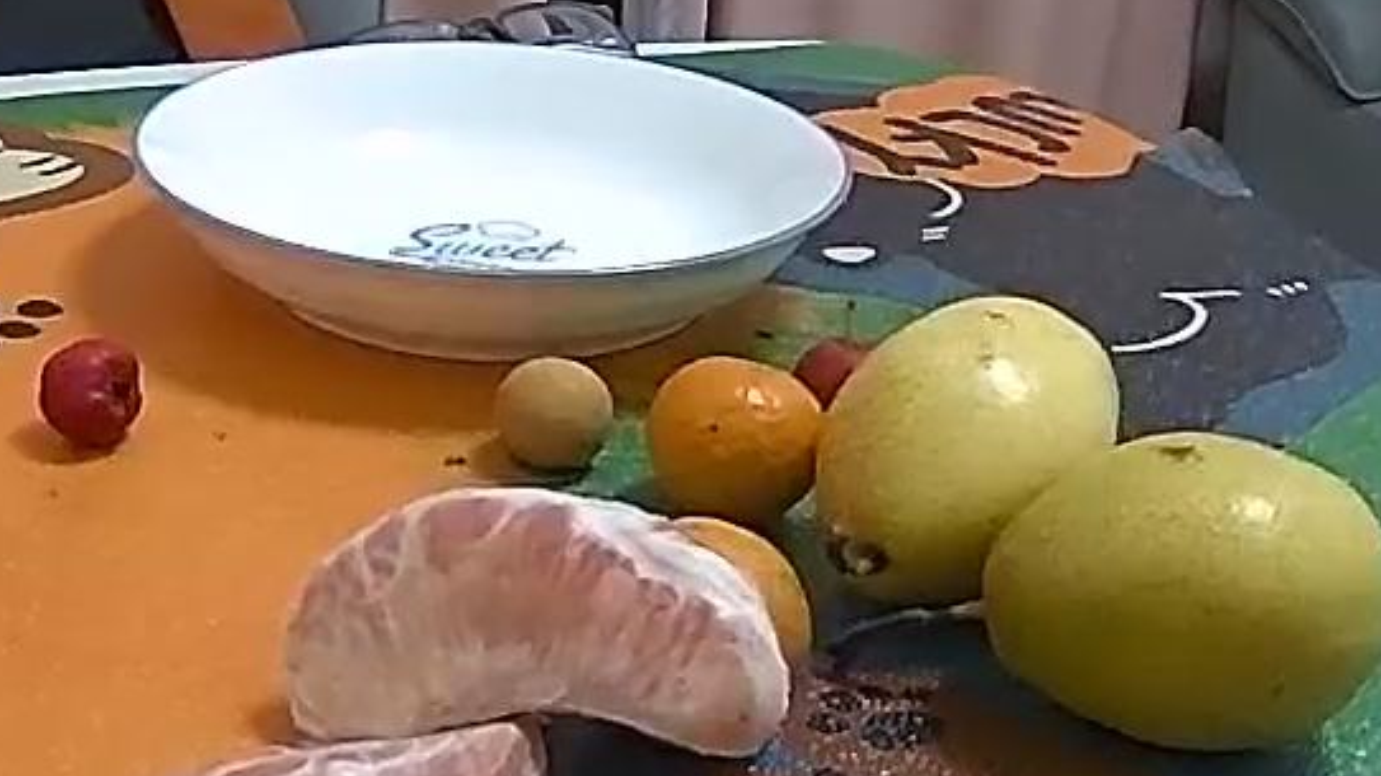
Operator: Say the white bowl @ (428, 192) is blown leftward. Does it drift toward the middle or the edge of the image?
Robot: the edge
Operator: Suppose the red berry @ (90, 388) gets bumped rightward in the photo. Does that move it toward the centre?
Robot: yes
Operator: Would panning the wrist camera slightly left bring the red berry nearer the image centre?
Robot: yes
